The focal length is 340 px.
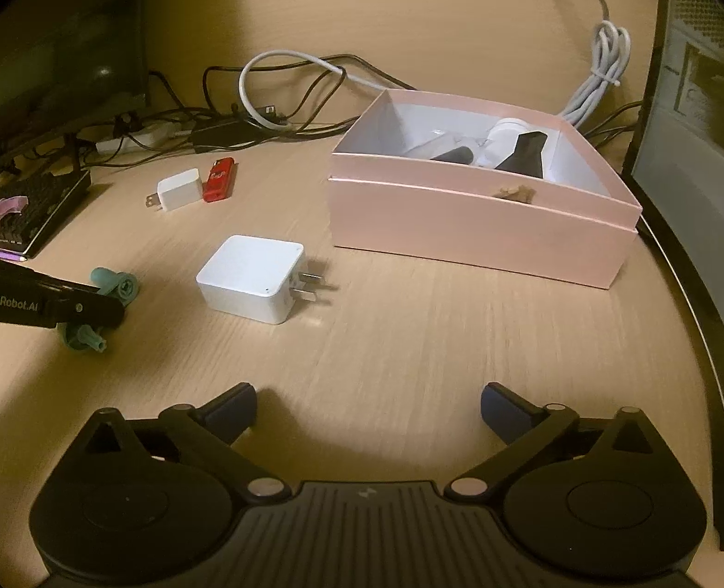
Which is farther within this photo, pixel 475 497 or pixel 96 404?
pixel 96 404

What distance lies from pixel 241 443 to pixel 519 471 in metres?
0.12

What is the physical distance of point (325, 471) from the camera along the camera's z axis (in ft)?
0.43

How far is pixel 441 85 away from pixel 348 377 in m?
0.36

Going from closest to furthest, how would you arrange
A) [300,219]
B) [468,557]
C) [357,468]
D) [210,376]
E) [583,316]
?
[468,557]
[357,468]
[210,376]
[583,316]
[300,219]

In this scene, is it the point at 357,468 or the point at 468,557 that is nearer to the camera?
the point at 468,557

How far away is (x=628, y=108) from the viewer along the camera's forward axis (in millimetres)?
269

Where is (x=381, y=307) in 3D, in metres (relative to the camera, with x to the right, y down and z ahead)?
(0.011, 0.008, 0.196)

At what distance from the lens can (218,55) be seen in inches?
14.88

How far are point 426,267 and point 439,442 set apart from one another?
11.4 centimetres

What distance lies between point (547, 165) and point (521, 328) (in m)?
0.24

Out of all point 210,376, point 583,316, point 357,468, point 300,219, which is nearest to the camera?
point 357,468

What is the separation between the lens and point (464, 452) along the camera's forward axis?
0.441 ft

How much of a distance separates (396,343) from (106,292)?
189 mm

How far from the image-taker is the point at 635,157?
0.25m

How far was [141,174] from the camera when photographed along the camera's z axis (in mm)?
369

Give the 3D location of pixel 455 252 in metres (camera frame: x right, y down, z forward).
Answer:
(0.059, -0.026, 0.214)

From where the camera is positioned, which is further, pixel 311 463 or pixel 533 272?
pixel 533 272

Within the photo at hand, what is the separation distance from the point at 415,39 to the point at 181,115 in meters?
0.37

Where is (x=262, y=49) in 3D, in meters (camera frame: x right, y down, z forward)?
(-0.132, -0.326, 0.365)

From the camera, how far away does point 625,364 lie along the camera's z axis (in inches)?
6.26

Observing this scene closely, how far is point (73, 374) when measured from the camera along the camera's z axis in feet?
0.53

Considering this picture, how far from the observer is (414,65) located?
1.125ft
